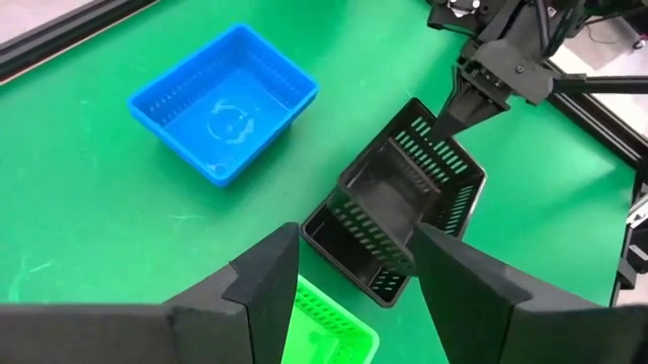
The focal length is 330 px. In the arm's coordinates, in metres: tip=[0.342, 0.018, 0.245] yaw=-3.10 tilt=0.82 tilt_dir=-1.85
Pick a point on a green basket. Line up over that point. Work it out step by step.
Green basket: pixel (331, 339)
Spot straight below the gripper: (259, 301)
Gap right in the picture ≈ 0.070 m
Gap up in the picture ≈ -0.034 m
Picture right, in the arm's axes = (cos(yaw), sin(yaw)) = (cos(-3.10), sin(-3.10)) = (-0.999, -0.042)
Picture up, in the arm's axes = (-sin(yaw), cos(yaw)) = (0.042, -0.999)
Move = gap right * picture right + gap up * picture up = 0.070 * (-0.999, -0.042) + (-0.034) * (0.042, -0.999) = (-0.071, 0.031) m
New position = tip + move = (0.342, 0.018) + (-0.071, 0.031) = (0.271, 0.049) m
Distance to move = sqrt((-0.071)^2 + 0.031^2) = 0.077 m
Lined up already (within 0.02 m)? 0.077 >= 0.02, so no
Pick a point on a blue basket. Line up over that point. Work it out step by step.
Blue basket: pixel (221, 104)
Spot straight below the gripper: (259, 301)
Gap right in the picture ≈ -0.062 m
Gap up in the picture ≈ 0.210 m
Picture right, in the arm's axes = (cos(yaw), sin(yaw)) = (cos(-3.10), sin(-3.10)) = (-0.999, -0.042)
Picture up, in the arm's axes = (-sin(yaw), cos(yaw)) = (0.042, -0.999)
Move = gap right * picture right + gap up * picture up = -0.062 * (-0.999, -0.042) + 0.210 * (0.042, -0.999) = (0.071, -0.207) m
New position = tip + move = (0.342, 0.018) + (0.071, -0.207) = (0.413, -0.189) m
Distance to move = sqrt(0.071^2 + (-0.207)^2) = 0.219 m
Lined up already (within 0.02 m)? 0.219 >= 0.02, so no
